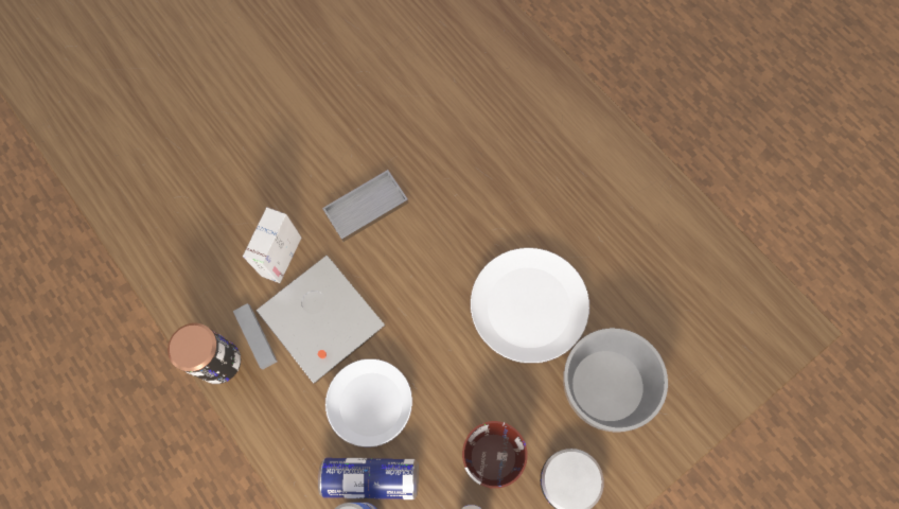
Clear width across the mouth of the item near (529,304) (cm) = 17.4 cm
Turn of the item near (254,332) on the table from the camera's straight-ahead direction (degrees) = 24 deg
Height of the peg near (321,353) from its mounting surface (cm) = 0.8 cm
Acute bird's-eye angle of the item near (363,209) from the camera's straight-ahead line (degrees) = 62 deg
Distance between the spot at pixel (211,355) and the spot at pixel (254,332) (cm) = 12.0 cm
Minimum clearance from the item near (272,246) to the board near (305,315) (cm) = 1.4 cm
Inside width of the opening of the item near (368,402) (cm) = 12.1 cm
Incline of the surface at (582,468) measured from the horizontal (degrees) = 0 deg
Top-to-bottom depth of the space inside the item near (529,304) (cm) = 1.8 cm
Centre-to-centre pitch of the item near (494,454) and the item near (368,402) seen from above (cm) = 19.2 cm
